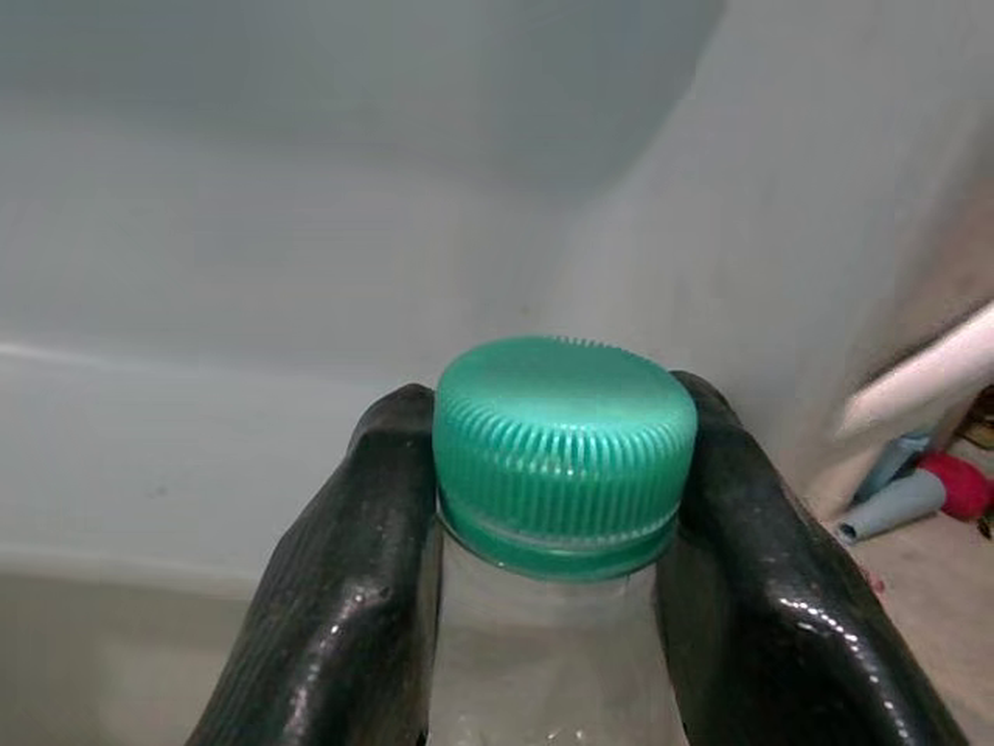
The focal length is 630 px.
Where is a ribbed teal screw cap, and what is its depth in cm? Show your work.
Pixel: (564, 435)
Edge pixels: (434, 438), (684, 479)
Size in the image = √((684 - 434)² + (479 - 438)²) = 253 px
Actual size ≈ 2.8 cm
Distance from the camera = focal length × actual size / size in the image = 630 × 2.8 / 253 = 7.0 cm
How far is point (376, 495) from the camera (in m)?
0.06
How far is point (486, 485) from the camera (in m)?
0.07
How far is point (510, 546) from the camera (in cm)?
6.7
